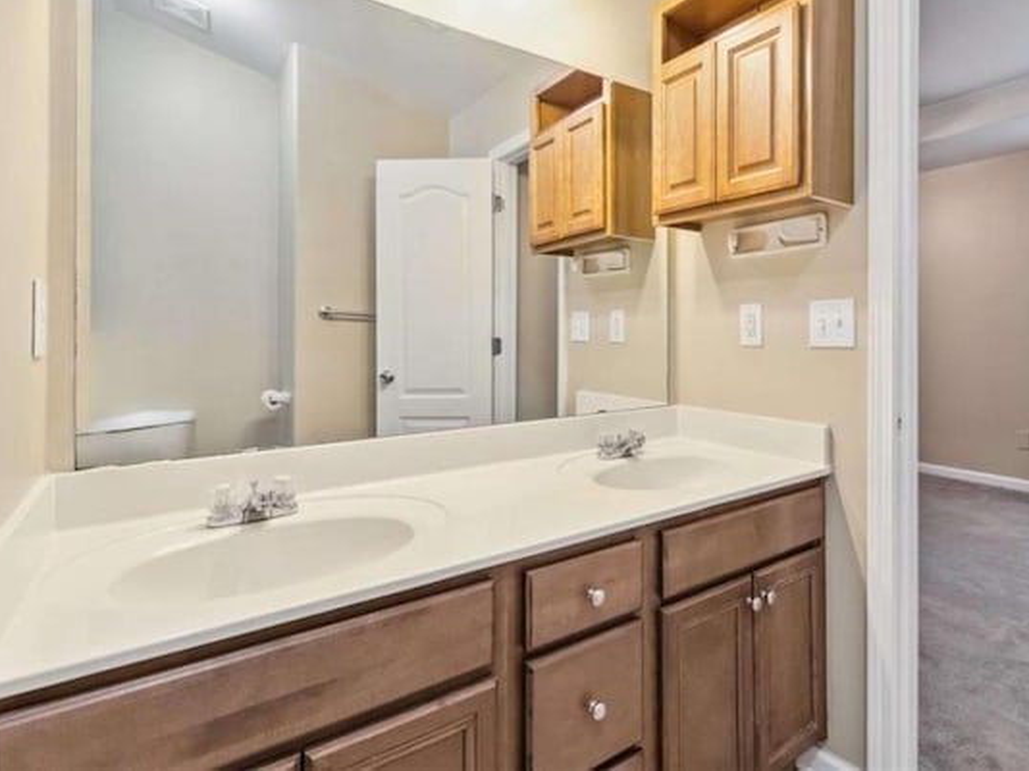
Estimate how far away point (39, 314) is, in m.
0.90
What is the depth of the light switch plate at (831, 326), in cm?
152.6
